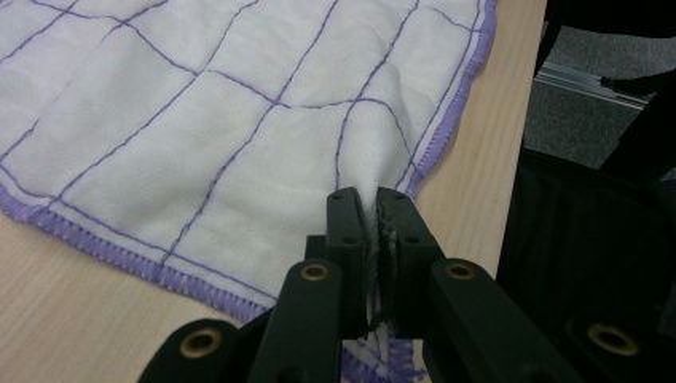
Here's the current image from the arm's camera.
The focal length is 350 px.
the cloth @ [200, 120] camera distance (cm):
14
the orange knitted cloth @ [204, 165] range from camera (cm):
Can't see any orange knitted cloth
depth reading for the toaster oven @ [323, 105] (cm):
Can't see any toaster oven
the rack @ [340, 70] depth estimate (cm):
Not in view
